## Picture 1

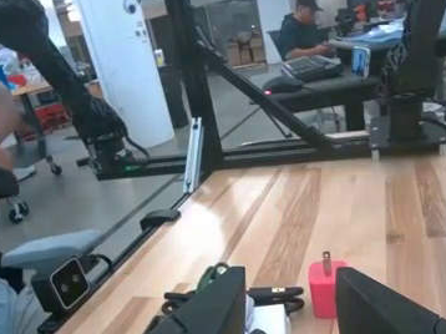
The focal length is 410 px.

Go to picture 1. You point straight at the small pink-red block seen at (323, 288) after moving 1.9 inches right and 4.9 inches down.
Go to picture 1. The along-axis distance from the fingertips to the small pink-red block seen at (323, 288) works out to 8.0 inches.
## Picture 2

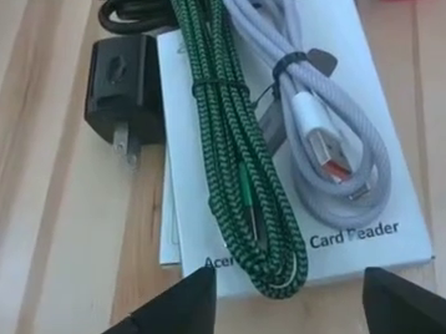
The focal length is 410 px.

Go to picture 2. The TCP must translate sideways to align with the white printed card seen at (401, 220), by 1.6 inches right.
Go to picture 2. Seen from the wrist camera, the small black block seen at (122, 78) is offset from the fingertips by 2.6 inches left.
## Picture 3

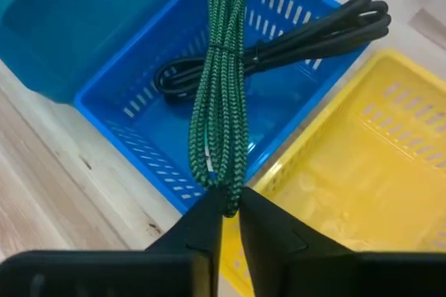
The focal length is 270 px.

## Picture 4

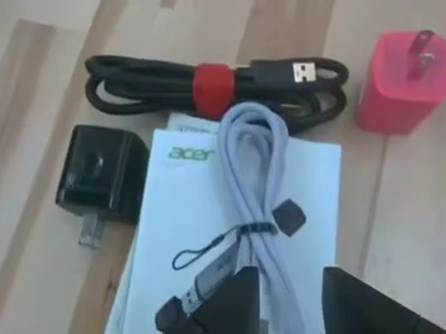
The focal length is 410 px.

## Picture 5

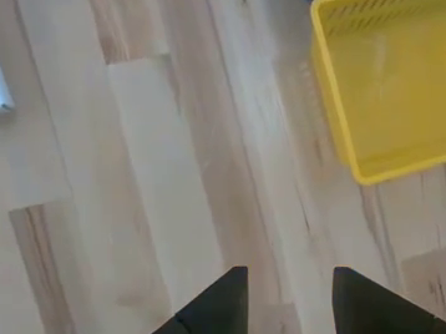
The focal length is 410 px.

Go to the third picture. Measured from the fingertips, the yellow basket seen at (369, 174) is 5.2 inches away.
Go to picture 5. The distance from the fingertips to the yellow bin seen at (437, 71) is 10.5 inches.
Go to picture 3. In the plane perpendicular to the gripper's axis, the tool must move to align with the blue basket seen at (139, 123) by 2.5 inches left and 0.0 inches up.
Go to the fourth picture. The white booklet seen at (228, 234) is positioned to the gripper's left.
